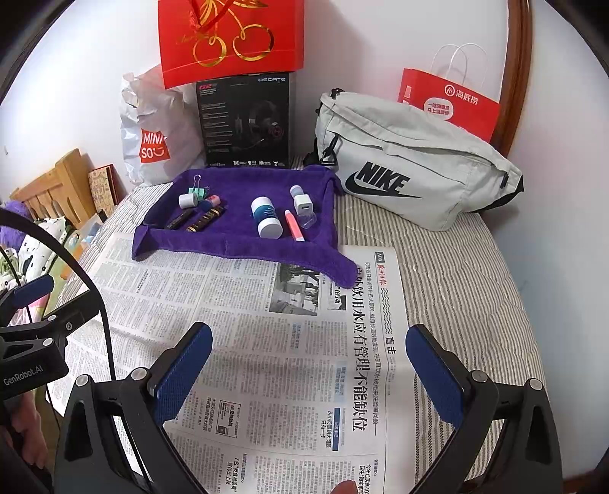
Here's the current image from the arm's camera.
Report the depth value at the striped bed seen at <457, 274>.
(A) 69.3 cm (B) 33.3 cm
(B)
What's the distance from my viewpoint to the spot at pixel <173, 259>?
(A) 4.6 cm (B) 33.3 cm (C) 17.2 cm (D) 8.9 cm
(B)
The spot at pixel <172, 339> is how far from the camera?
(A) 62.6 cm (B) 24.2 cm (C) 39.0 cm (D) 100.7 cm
(B)
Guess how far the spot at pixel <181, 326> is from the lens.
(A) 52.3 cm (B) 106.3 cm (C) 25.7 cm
(C)
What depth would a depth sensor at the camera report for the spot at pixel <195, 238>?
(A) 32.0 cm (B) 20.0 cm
(A)
